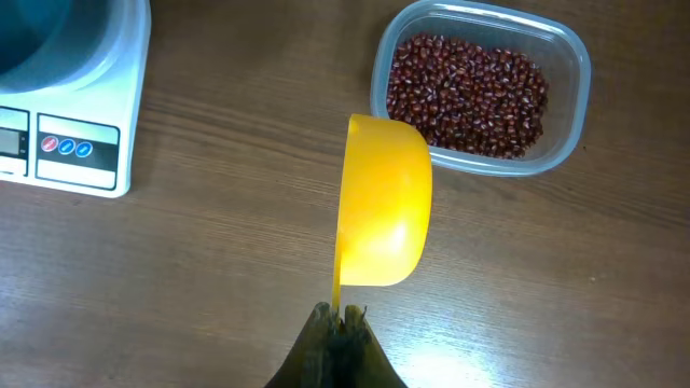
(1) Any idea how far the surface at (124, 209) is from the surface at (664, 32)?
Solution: 54.7 centimetres
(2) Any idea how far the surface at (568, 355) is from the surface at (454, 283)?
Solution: 14.1 centimetres
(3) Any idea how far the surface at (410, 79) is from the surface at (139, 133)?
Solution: 24.5 centimetres
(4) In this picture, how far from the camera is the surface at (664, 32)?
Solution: 34.4 centimetres
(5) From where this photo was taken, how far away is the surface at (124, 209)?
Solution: 31.8 centimetres
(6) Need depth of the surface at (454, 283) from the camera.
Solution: 33.8 centimetres
